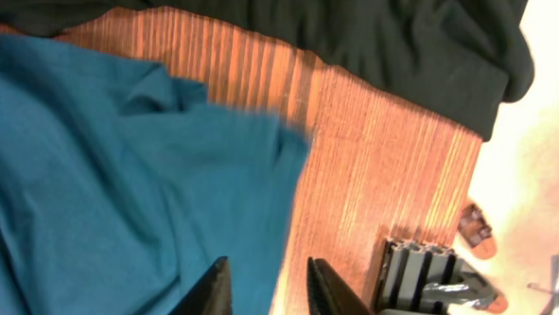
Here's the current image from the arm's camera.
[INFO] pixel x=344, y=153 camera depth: 0.25 metres
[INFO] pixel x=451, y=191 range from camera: 0.26 metres
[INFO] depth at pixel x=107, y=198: 0.26 metres
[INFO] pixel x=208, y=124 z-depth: 0.24 metres
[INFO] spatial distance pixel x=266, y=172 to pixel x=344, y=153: 0.07 metres
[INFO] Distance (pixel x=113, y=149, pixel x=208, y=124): 0.09 metres
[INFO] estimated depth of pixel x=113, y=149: 0.26 metres
